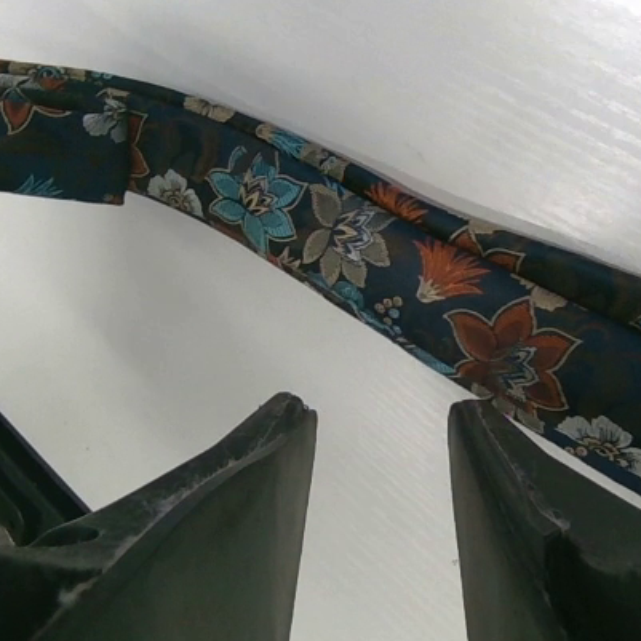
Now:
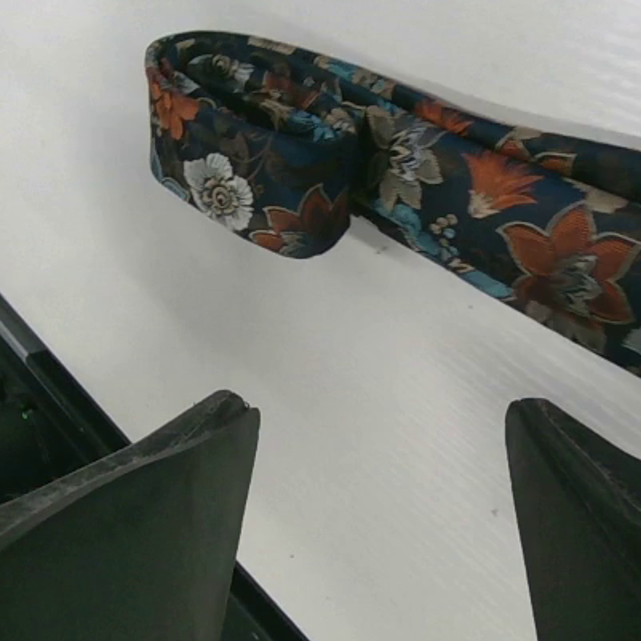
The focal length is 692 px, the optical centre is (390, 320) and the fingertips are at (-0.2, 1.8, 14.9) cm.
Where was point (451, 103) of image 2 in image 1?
[407, 188]
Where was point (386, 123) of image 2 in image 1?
[332, 203]
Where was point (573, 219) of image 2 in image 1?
[516, 313]
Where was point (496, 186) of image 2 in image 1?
[445, 274]
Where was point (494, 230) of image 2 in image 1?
[440, 315]
